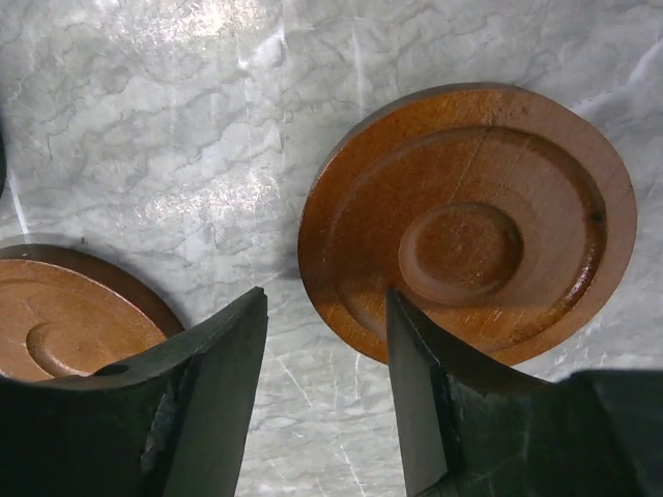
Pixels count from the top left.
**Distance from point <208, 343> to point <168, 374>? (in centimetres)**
2.1

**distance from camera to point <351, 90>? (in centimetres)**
12.3

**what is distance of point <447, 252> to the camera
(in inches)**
5.6

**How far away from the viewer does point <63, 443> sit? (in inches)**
1.8

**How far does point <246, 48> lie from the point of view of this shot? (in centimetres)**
12.0

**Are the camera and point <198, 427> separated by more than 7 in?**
No.

